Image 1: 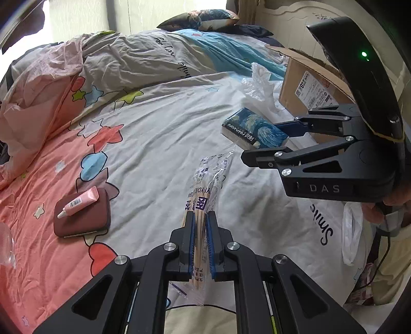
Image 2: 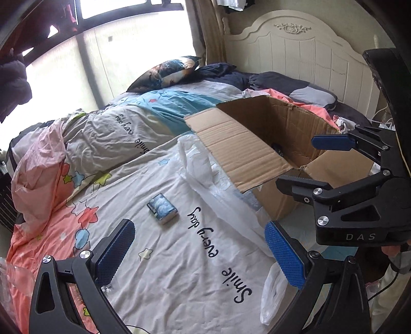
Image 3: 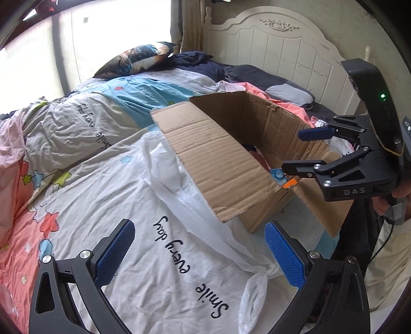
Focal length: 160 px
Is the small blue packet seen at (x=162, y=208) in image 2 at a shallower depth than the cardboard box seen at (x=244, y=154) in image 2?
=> No.
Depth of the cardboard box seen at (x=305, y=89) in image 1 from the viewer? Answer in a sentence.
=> The cardboard box seen at (x=305, y=89) in image 1 sits 25 cm from the camera.
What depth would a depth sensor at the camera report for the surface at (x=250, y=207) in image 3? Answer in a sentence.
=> The z-distance from the camera to the surface at (x=250, y=207) in image 3 is 14 cm.
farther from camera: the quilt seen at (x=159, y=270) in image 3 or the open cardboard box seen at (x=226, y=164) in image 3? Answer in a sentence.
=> Comparing how far the quilt seen at (x=159, y=270) in image 3 and the open cardboard box seen at (x=226, y=164) in image 3 are from the camera, the farther is the quilt.
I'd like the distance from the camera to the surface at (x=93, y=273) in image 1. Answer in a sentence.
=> The depth at the surface at (x=93, y=273) in image 1 is 14 cm.
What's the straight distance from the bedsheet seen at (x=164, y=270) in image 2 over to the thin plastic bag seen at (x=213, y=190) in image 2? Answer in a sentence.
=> The direct distance between the bedsheet seen at (x=164, y=270) in image 2 and the thin plastic bag seen at (x=213, y=190) in image 2 works out to 20 cm.
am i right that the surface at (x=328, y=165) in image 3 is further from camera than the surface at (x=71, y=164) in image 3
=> No.
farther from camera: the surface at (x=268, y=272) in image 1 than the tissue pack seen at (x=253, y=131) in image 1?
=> No.
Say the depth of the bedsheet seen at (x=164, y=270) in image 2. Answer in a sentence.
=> The bedsheet seen at (x=164, y=270) in image 2 appears at a camera distance of 25 cm.
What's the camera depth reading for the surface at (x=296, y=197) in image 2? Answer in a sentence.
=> Measured from the camera, the surface at (x=296, y=197) in image 2 is 11 cm away.
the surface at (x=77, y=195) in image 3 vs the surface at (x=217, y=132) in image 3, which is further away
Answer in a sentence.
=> Checking the surface at (x=77, y=195) in image 3 against the surface at (x=217, y=132) in image 3, the farther from the camera turns out to be the surface at (x=77, y=195) in image 3.
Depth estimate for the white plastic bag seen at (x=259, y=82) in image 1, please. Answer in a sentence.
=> From the lens, the white plastic bag seen at (x=259, y=82) in image 1 is about 25 cm away.
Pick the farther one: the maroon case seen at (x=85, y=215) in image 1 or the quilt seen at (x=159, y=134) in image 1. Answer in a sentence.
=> Of the maroon case seen at (x=85, y=215) in image 1 and the quilt seen at (x=159, y=134) in image 1, the camera is farther from the quilt.
